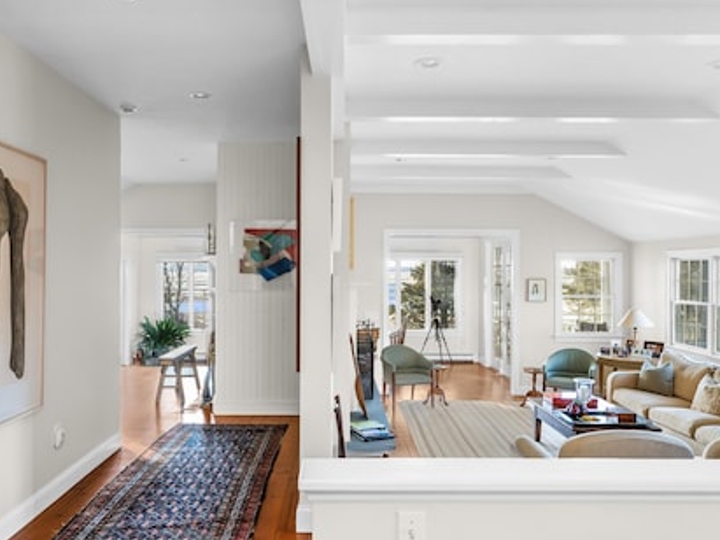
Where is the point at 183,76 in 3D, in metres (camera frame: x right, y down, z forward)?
(-1.04, -1.13, 3.65)

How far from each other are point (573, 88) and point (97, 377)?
371 cm

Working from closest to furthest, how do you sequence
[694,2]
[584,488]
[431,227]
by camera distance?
[584,488] < [694,2] < [431,227]

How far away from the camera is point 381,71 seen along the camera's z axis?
12.7ft

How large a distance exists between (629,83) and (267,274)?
3275mm

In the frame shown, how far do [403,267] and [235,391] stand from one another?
21.1 ft

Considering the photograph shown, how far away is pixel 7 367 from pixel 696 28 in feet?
11.6

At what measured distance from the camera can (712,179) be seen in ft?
17.5

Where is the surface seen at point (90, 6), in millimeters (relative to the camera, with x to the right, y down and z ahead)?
(-1146, -1119, 2631)

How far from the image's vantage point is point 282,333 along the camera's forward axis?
18.9ft

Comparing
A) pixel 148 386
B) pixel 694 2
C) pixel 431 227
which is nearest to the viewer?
pixel 694 2

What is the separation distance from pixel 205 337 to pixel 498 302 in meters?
4.71

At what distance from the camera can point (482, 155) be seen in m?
5.82

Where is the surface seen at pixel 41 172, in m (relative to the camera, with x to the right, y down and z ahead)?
(-1.71, -0.52, 3.31)

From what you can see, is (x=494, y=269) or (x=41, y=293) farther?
(x=494, y=269)

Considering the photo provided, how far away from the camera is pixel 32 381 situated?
3.22m

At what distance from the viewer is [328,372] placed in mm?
3192

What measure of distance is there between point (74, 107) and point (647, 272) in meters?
7.26

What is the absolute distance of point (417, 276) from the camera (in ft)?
38.6

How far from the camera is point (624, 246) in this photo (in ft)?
29.0

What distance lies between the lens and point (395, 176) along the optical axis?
7134 mm

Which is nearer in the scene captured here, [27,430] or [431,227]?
[27,430]

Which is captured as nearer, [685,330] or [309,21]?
[309,21]
